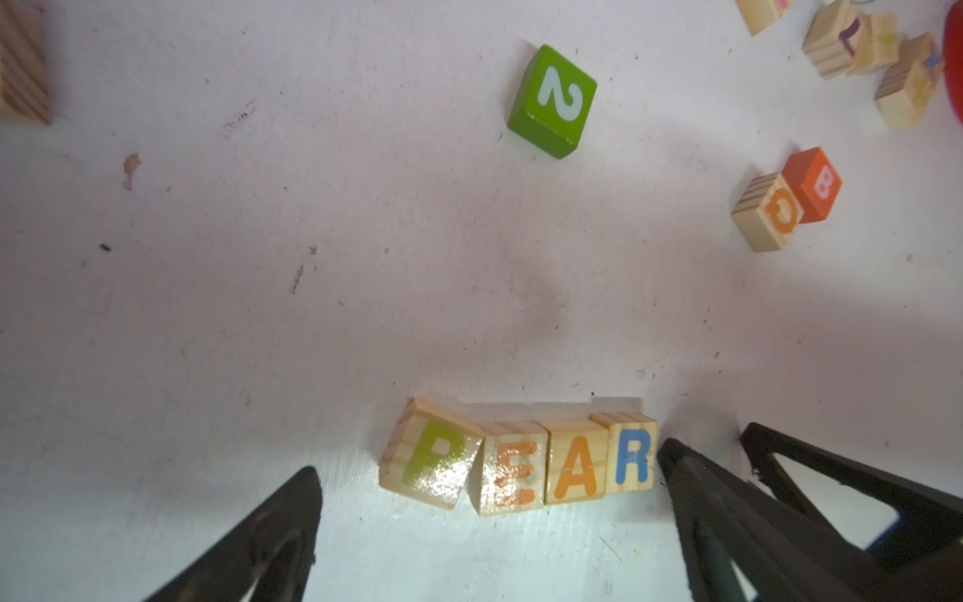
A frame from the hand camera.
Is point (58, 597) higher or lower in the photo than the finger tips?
In the photo, point (58, 597) appears lower than the finger tips.
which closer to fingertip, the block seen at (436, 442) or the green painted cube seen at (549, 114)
The block is the closer one.
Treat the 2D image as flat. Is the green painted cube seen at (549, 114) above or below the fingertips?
The green painted cube seen at (549, 114) appears above the fingertips in the 2D image.
